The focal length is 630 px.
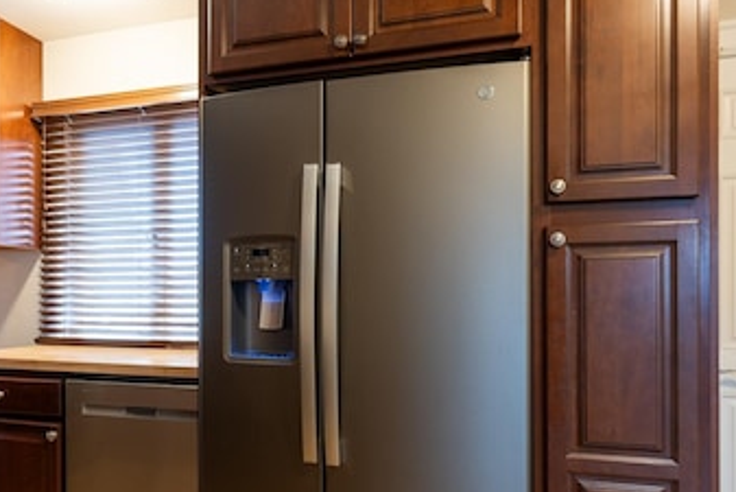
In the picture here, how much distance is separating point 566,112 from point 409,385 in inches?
32.0

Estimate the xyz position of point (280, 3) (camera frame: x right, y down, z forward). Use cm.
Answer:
(-27, -70, 191)

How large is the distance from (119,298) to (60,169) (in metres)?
0.76

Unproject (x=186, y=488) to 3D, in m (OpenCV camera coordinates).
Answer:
(-0.64, 0.85, 2.08)

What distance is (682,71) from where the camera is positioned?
1.71m

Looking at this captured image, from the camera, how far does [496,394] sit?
1638 millimetres

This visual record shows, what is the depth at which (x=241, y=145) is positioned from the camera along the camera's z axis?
186 centimetres

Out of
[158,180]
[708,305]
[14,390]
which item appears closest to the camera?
[708,305]

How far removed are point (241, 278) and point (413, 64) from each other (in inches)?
30.2

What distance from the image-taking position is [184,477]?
2081mm

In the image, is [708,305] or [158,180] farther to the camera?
[158,180]

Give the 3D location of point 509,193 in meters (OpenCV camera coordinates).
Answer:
(0.35, -0.12, 1.69)

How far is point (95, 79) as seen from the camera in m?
3.19

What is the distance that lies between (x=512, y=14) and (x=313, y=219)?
2.39ft

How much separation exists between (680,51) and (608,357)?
2.53 feet

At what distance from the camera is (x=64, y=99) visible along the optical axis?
317 centimetres

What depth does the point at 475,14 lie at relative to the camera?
178 centimetres

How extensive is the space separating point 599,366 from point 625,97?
68cm

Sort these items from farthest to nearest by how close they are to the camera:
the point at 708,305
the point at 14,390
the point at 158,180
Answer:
the point at 158,180, the point at 14,390, the point at 708,305

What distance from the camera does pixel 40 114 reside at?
122 inches

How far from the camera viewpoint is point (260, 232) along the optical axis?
1.82m

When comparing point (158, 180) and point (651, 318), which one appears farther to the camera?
point (158, 180)

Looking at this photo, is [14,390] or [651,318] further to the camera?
[14,390]
